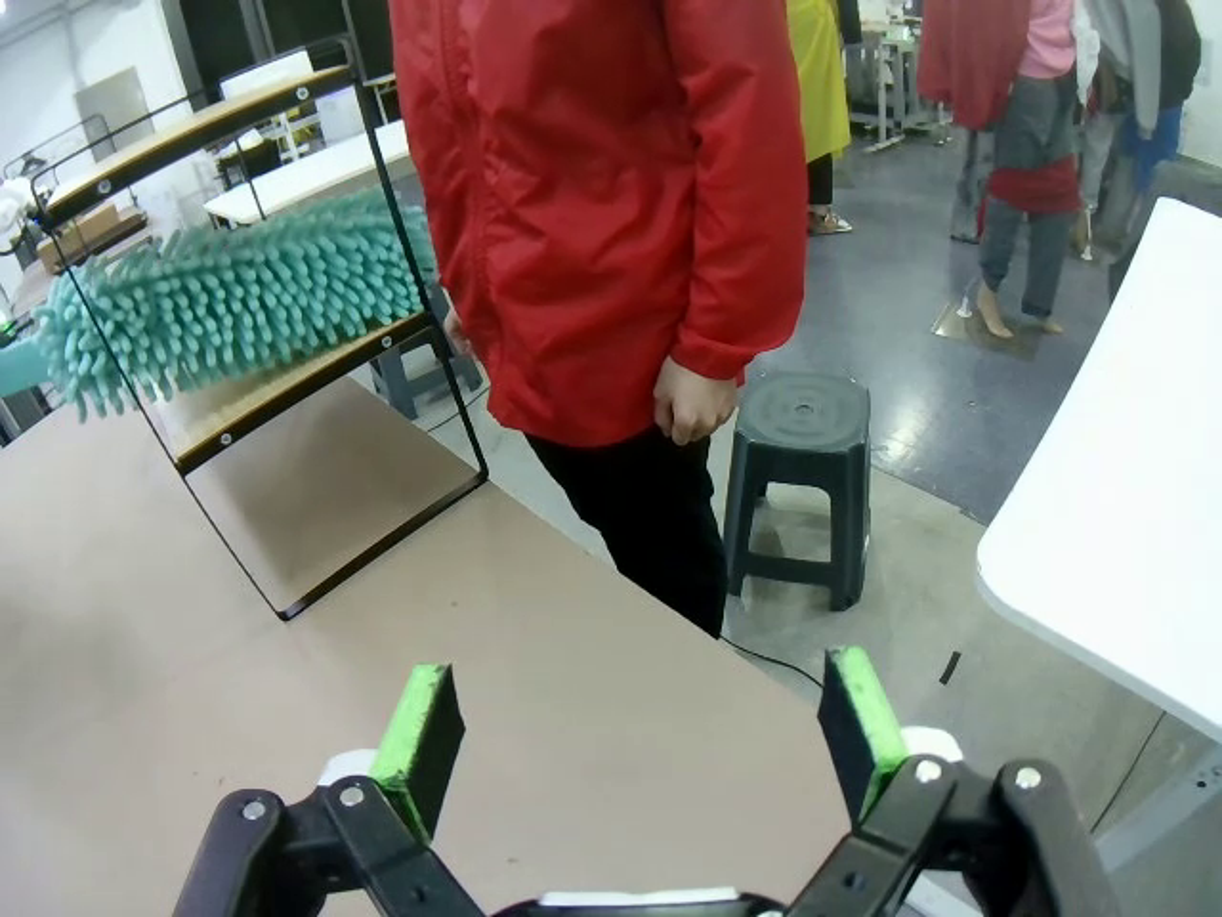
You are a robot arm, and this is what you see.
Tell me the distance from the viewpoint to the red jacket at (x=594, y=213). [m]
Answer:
The depth is 0.569 metres.
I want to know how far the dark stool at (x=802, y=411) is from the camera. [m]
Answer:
Roughly 1.319 metres from the viewpoint.
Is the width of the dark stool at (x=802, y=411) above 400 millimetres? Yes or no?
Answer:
No.
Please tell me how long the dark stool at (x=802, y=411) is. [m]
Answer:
0.442 metres, roughly.
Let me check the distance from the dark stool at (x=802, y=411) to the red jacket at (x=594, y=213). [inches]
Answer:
approx 33.6 inches
